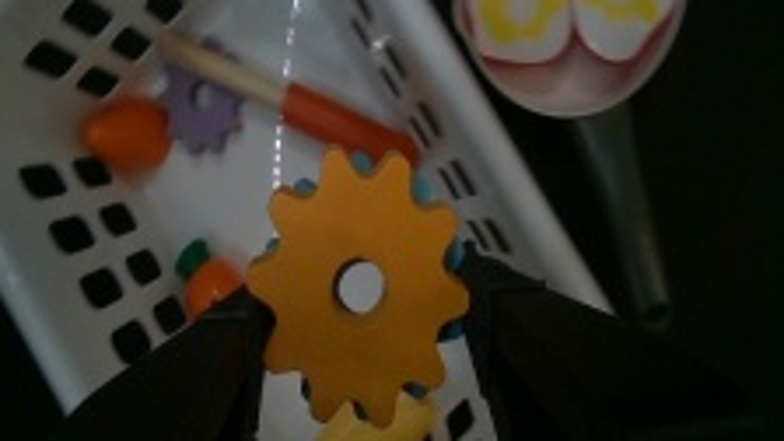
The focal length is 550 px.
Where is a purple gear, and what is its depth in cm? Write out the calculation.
Location: (201, 113)
Opposite edges: (163, 98), (231, 132)
Apparent size = √((231 - 163)² + (132 - 98)²) = 76 px
Physical size ≈ 4.6 cm
Distance from the camera = focal length · physical size / apparent size = 550 · 4.6 / 76 = 33.3 cm
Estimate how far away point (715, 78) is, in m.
0.299
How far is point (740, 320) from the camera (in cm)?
30.7
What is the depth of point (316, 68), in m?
0.329
